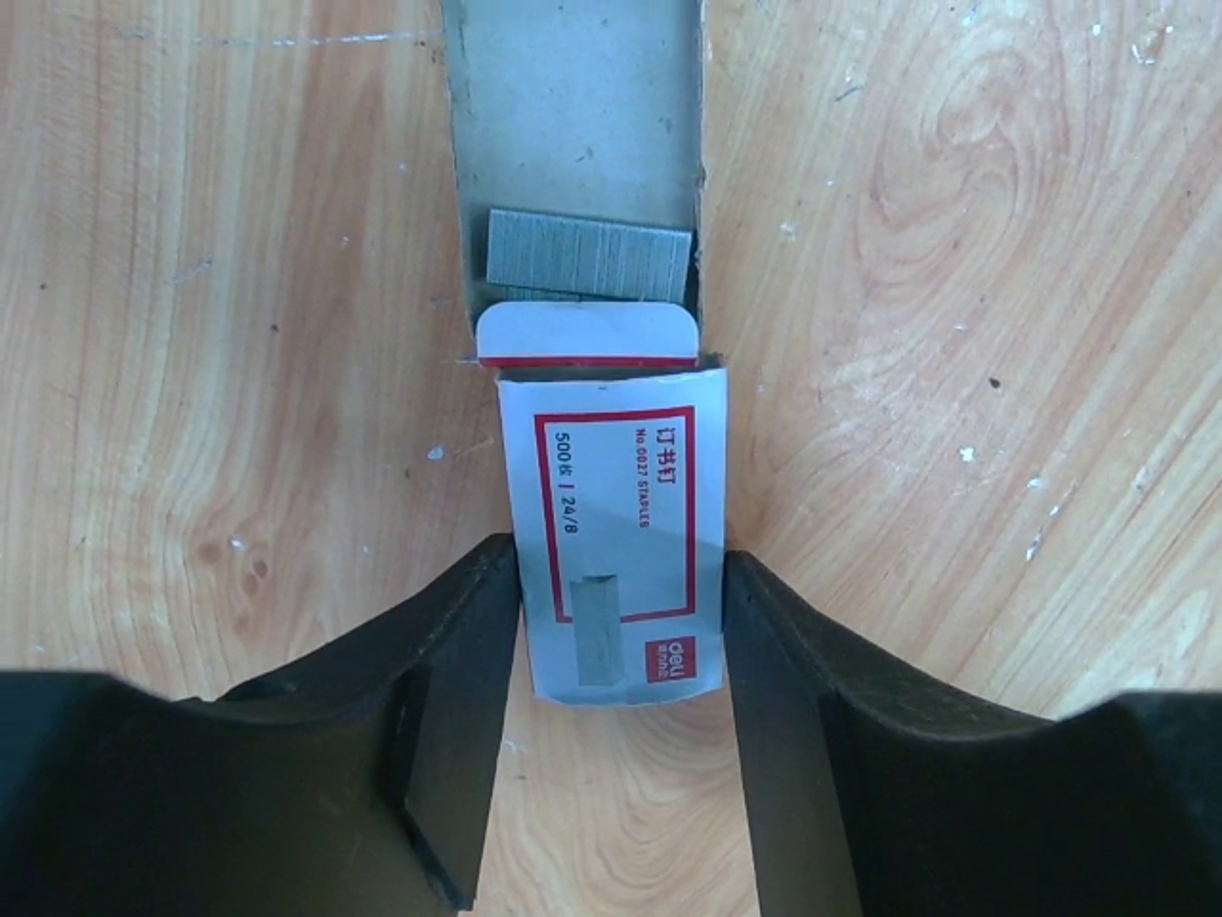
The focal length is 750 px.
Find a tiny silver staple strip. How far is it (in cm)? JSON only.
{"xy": [537, 249], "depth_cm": 12.2}
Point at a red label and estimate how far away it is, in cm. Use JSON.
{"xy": [669, 658], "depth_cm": 14.5}
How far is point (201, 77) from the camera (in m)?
0.124
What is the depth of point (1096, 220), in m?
0.123
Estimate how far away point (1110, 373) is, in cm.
13.3
